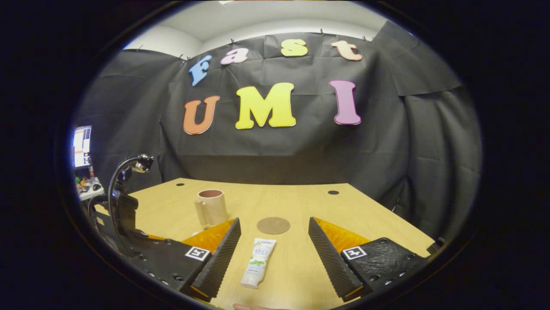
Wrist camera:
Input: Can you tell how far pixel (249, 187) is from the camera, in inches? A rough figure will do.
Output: About 28 inches from the camera.
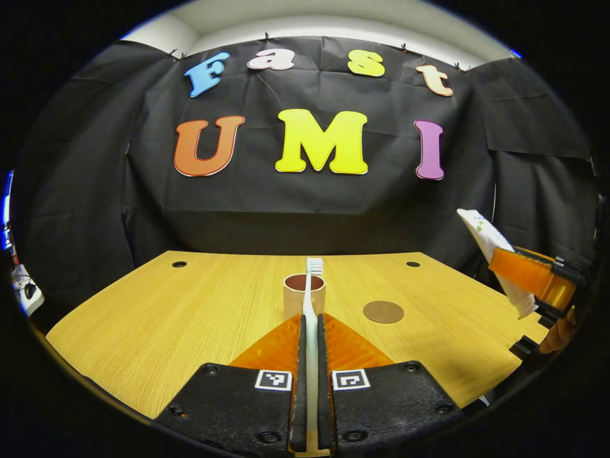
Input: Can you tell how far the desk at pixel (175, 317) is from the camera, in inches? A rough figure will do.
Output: About 12 inches from the camera.
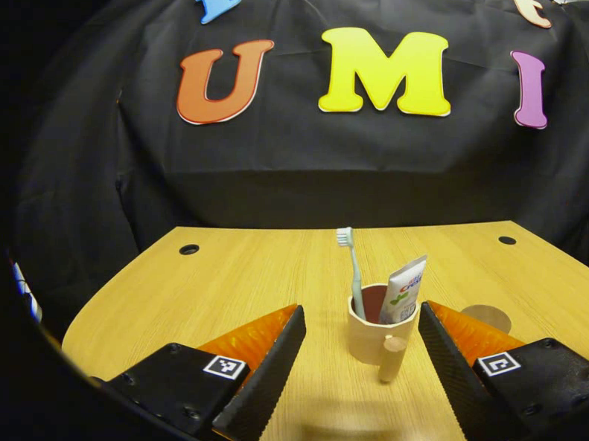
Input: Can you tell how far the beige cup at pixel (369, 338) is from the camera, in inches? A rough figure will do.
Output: About 8 inches from the camera.
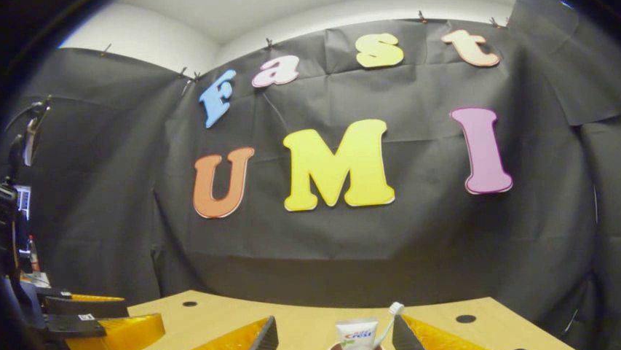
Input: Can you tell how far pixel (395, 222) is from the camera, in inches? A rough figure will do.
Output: About 24 inches from the camera.
